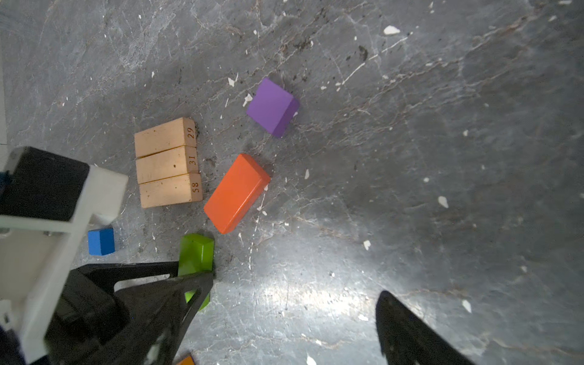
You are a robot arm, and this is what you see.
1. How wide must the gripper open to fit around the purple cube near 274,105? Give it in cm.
~3.1 centimeters
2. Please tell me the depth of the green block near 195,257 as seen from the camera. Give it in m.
~0.186 meters
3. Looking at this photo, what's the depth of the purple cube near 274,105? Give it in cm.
~14.9 centimeters
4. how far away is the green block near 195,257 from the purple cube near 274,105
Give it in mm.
~142 millimeters
